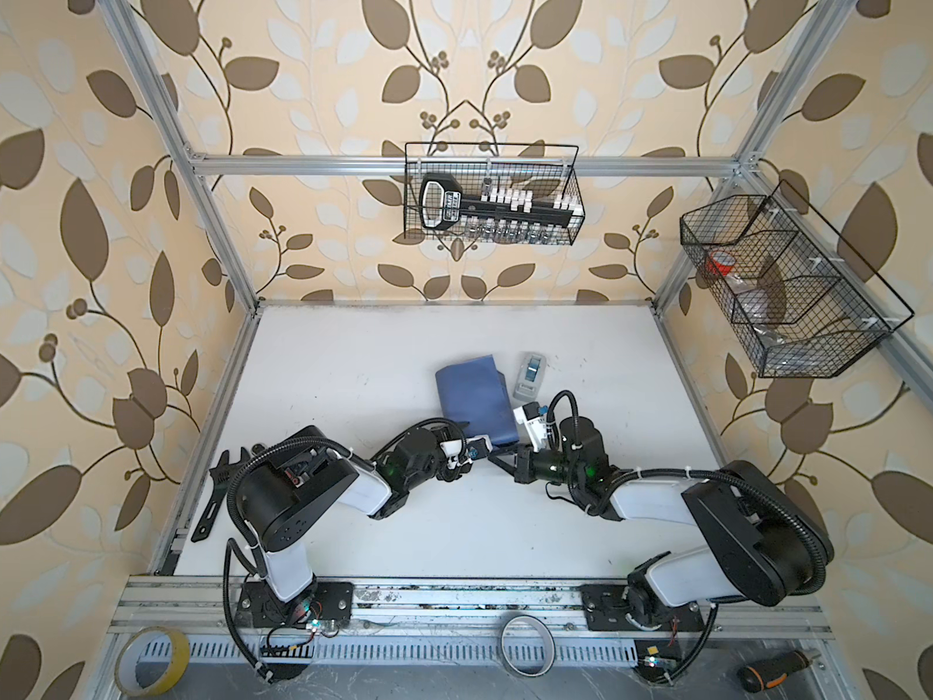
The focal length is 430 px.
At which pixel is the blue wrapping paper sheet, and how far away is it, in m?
(475, 394), 0.953 m
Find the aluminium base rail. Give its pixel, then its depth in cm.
(144, 605), 77.1 cm
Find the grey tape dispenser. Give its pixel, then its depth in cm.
(532, 373), 102.0 cm
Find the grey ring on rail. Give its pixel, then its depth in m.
(547, 655), 0.714 m
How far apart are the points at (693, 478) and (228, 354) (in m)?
1.100
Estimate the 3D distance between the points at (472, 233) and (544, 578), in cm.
68.5
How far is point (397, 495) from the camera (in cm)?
69.9
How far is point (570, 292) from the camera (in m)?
1.232
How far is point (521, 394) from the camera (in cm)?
100.9
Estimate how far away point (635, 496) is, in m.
0.612
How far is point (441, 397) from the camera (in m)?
0.976
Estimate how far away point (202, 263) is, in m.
1.036
